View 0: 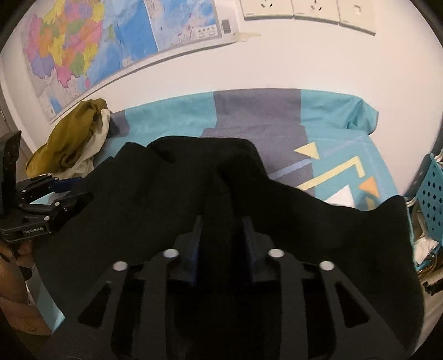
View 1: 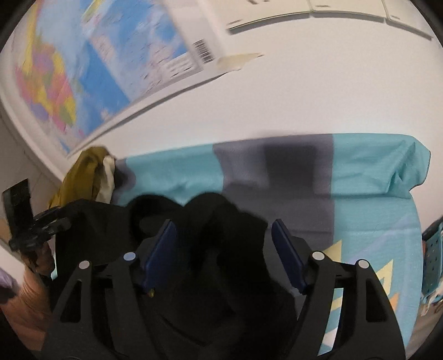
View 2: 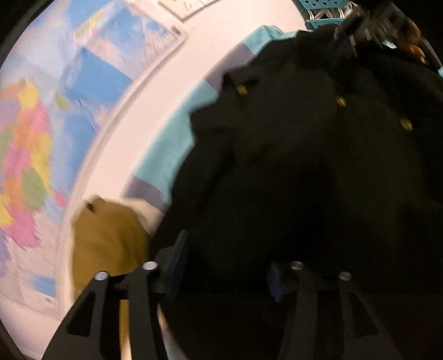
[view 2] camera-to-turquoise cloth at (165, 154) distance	34.4 cm.
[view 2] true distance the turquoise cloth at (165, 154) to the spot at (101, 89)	19.7 cm.
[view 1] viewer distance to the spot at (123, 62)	18.9 cm.
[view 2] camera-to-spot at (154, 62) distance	22.7 cm.
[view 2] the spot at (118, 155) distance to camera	30.6 cm.
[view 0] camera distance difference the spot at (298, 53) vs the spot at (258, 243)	12.7 cm.
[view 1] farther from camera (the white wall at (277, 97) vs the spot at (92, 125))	The spot at (92, 125).
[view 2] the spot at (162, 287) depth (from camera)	6.9 cm.
